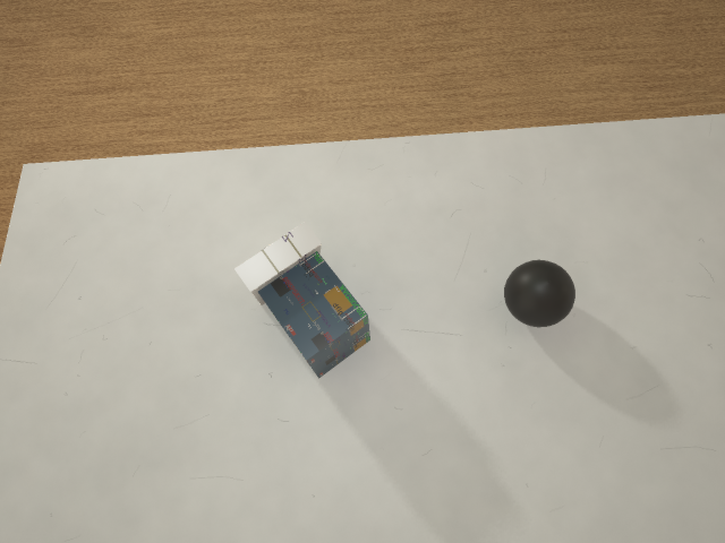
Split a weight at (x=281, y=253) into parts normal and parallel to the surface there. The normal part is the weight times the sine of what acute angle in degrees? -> 75°
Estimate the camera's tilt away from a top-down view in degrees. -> 22°
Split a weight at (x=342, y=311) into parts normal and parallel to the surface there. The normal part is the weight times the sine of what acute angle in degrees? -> 90°
